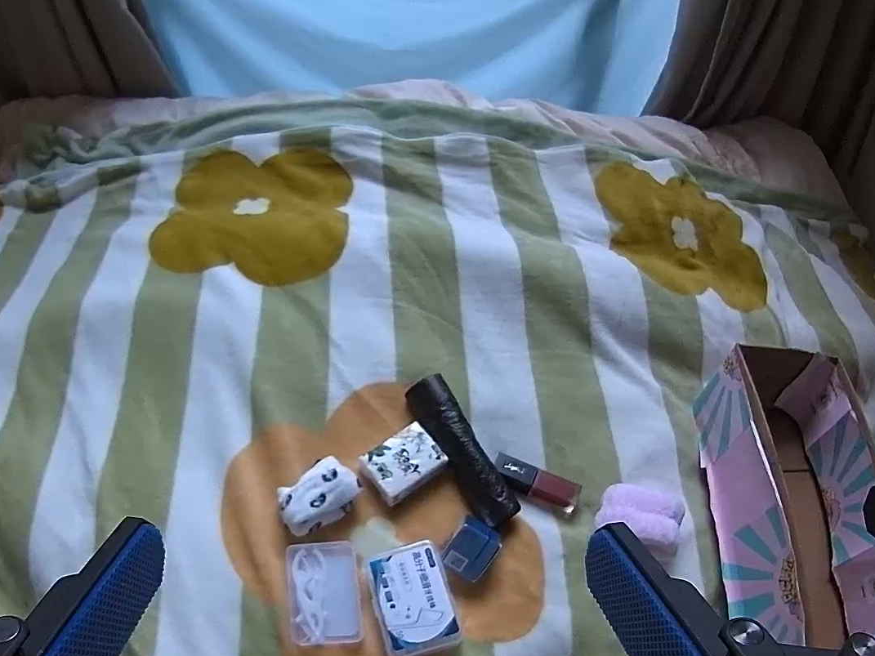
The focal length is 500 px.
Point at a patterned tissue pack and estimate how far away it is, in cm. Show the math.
Location: (404, 464)
Edge pixels: (372, 486), (434, 441)
Span in the image = √((434 − 372)² + (486 − 441)²) = 77 px
Physical span ≈ 6.6 cm
Depth = focal length × physical span ÷ span in the image = 500 × 6.6 ÷ 77 = 42.9 cm
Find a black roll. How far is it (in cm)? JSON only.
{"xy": [463, 454], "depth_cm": 42.7}
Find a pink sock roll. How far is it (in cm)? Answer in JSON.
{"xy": [643, 517], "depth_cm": 36.9}
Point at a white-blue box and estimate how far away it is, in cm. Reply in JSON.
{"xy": [414, 601], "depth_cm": 34.9}
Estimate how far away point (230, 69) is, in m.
0.89
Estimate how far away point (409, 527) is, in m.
0.42
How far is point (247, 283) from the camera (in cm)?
52.0
